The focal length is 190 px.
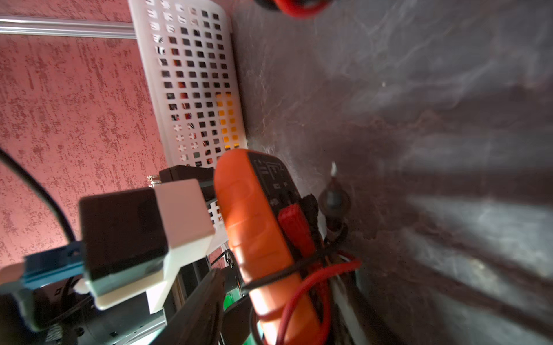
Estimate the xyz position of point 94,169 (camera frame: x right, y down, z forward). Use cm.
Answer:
(-61.9, -1.0, 65.0)

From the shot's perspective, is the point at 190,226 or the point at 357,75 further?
the point at 357,75

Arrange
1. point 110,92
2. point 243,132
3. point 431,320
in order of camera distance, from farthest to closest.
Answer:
point 110,92 → point 243,132 → point 431,320

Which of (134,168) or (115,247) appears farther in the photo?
(134,168)

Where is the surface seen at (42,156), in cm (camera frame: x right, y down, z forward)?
(-72.5, -4.8, 58.9)

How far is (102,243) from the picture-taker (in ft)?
0.236

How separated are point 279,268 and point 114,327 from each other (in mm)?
143

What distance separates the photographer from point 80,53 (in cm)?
60.6

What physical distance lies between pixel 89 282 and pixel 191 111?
0.176 meters

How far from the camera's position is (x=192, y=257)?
0.092 metres

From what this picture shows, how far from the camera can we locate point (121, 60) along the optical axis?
25.74 inches

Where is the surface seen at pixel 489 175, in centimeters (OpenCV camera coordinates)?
(7.7, 0.1, 7.1)

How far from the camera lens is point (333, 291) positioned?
8.6 centimetres

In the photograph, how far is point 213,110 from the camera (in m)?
0.233

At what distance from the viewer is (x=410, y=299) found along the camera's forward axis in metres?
0.111

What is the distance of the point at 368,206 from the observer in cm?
12.2

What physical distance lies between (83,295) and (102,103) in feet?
2.429

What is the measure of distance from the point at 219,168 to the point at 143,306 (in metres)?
0.123

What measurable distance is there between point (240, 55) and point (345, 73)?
17.7cm

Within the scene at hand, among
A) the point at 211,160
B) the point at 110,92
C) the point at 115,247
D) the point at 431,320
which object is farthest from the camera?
the point at 110,92

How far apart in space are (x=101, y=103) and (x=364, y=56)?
848 millimetres

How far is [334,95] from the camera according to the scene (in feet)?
0.412

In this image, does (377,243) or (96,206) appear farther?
(377,243)
